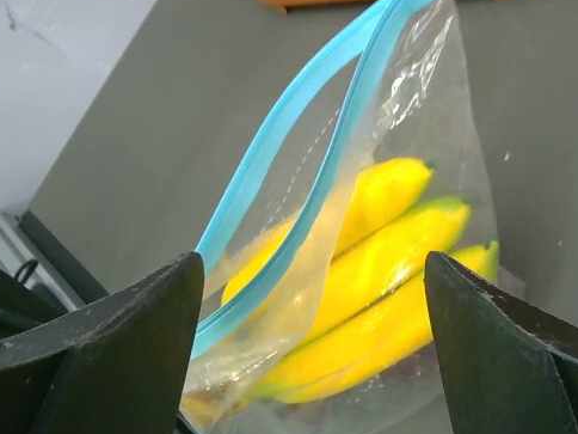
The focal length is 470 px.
depth at the surface at column 92, row 13: 71.4 centimetres
the surface at column 191, row 103 z-depth: 58.1 centimetres
the surface at column 4, row 20 z distance from camera: 64.7 centimetres
